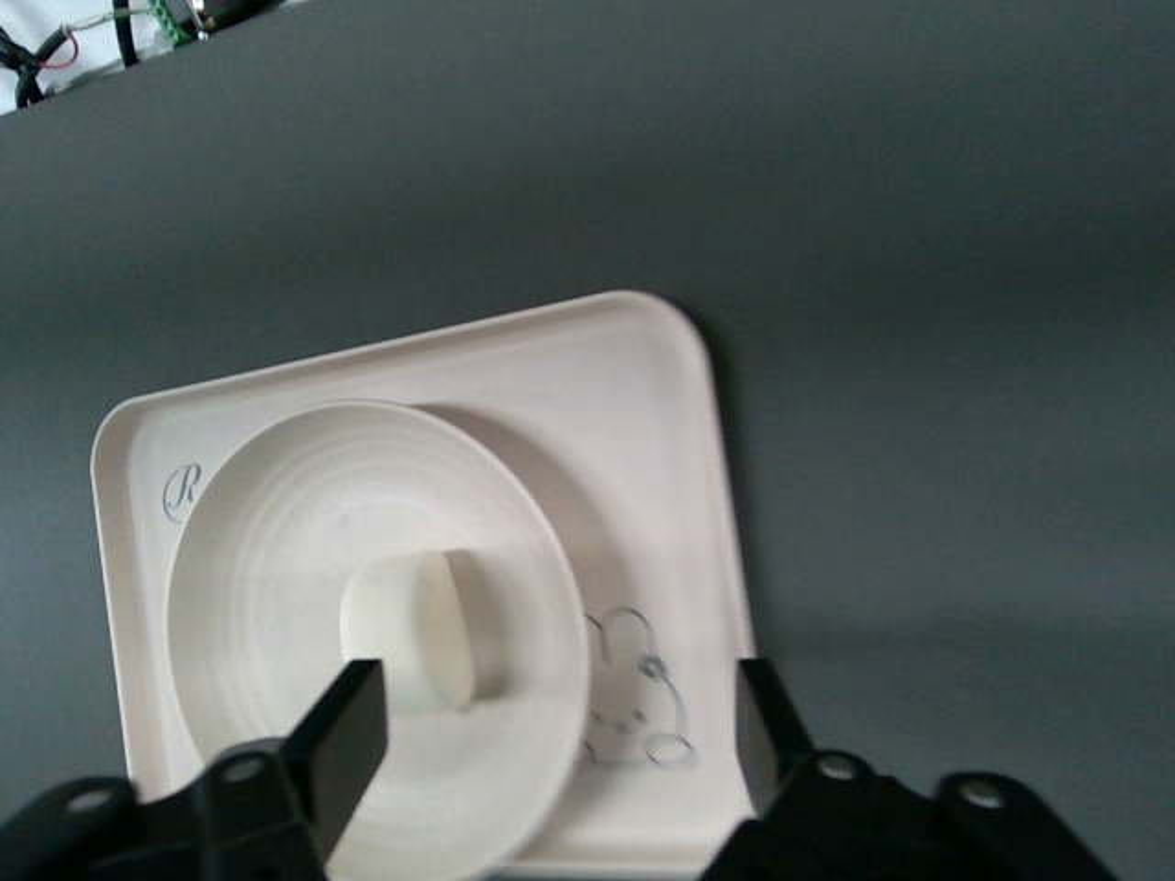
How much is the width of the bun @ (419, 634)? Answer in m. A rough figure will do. roughly 0.05 m
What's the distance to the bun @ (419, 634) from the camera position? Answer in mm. Depth: 265 mm.
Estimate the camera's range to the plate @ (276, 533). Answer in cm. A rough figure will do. Estimated at 32 cm.
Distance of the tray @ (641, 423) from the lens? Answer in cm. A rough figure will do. 28 cm or so.
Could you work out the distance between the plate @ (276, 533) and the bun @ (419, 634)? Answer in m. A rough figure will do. Looks like 0.10 m.
